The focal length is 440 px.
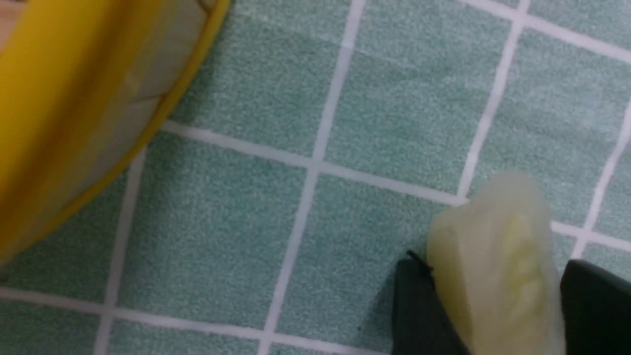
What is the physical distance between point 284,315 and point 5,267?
67 millimetres

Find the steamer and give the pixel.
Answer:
(58,99)

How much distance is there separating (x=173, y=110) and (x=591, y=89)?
105 millimetres

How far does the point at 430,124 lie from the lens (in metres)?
0.111

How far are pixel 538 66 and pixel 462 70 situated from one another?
0.065 ft

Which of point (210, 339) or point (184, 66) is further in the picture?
point (210, 339)

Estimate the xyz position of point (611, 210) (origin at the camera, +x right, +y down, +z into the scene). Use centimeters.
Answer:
(8.2, 0.8, 12.5)

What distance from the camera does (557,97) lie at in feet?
0.376

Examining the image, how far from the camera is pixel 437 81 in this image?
109mm

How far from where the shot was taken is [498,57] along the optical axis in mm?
110

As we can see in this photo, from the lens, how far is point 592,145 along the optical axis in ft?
0.391

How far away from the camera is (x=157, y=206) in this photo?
0.106 meters

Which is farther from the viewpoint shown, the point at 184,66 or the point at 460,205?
the point at 460,205

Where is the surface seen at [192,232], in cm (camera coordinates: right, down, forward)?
(-3.1, 1.2, 10.8)

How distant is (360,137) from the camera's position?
109mm

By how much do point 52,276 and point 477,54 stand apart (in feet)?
0.376

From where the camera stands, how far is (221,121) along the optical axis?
0.103m
